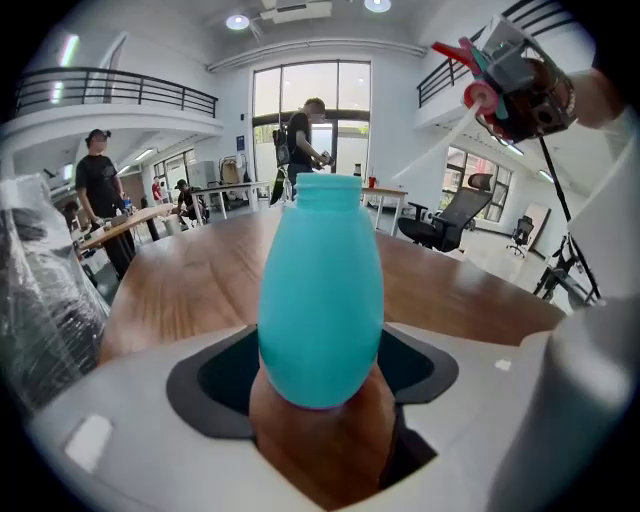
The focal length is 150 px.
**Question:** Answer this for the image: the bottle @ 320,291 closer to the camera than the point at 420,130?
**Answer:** Yes

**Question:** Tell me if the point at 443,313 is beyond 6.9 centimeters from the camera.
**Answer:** Yes

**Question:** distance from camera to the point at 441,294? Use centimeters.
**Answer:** 18.1

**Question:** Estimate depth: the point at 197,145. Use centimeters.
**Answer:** 357.8

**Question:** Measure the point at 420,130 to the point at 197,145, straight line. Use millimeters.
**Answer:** 6728

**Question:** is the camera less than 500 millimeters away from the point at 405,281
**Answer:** Yes

